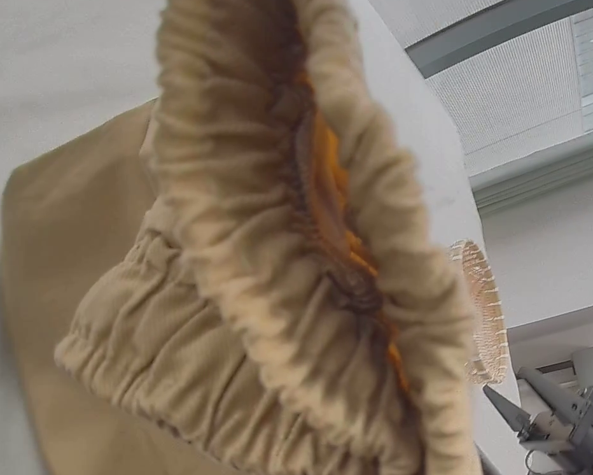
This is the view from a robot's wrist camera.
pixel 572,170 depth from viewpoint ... 1.366 meters
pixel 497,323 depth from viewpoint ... 0.587 meters
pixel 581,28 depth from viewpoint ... 0.850 meters
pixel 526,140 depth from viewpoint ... 1.415 meters
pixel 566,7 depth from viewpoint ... 0.777 meters
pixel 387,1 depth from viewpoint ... 1.032 meters
